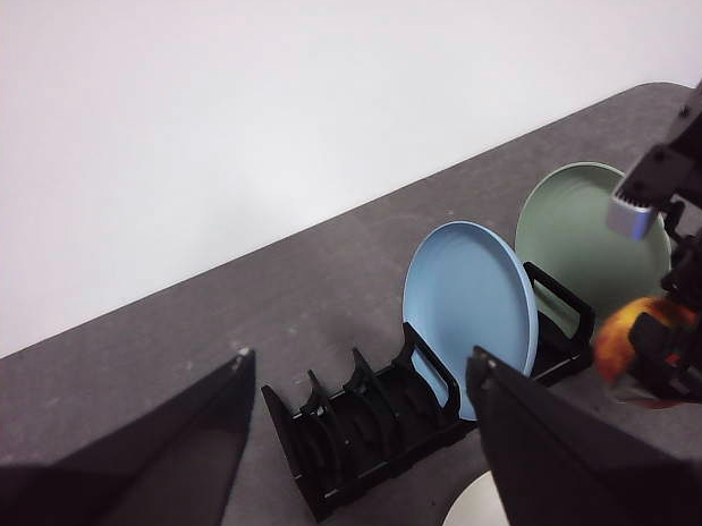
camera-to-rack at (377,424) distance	549 mm.
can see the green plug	0.
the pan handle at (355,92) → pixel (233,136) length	Pan handle not found.
